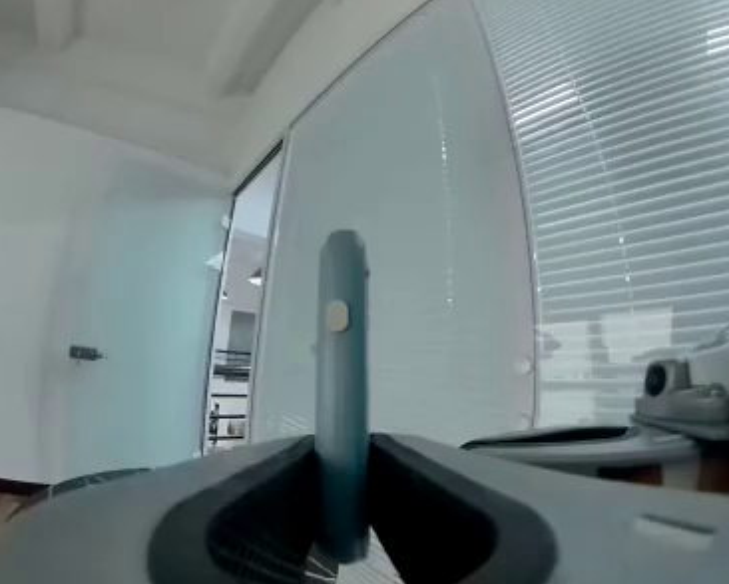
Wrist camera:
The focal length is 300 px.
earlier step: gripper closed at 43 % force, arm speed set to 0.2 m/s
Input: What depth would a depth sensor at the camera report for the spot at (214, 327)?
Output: 2033 mm.
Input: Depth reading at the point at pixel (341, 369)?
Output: 94 mm.
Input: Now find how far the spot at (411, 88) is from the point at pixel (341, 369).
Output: 1087 mm.
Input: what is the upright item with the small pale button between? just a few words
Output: the gripper's two dark fingers
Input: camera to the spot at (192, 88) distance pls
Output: 2131 mm.
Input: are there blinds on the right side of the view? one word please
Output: yes
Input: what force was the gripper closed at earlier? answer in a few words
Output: 43 % force
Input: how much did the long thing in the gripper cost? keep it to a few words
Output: can't tell from the photo
